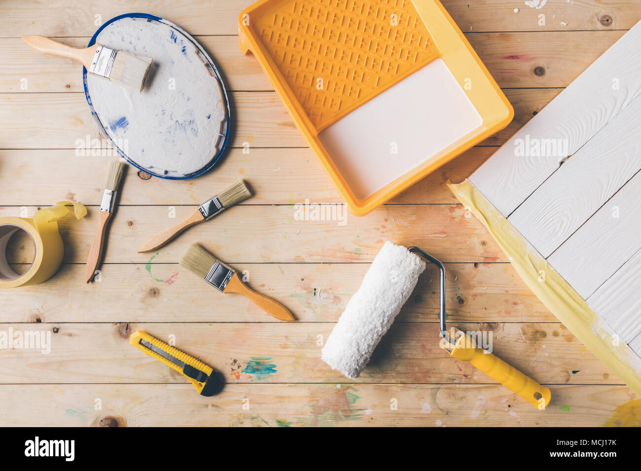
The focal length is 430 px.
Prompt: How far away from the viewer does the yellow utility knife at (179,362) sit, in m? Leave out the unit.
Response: 0.637

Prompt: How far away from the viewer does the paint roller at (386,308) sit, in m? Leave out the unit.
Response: 0.588

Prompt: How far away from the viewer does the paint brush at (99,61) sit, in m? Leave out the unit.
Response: 0.612

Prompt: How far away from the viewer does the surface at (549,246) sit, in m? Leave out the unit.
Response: 0.629

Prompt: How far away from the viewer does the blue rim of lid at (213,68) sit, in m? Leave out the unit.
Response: 0.637

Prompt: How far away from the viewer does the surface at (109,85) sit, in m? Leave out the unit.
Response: 0.629

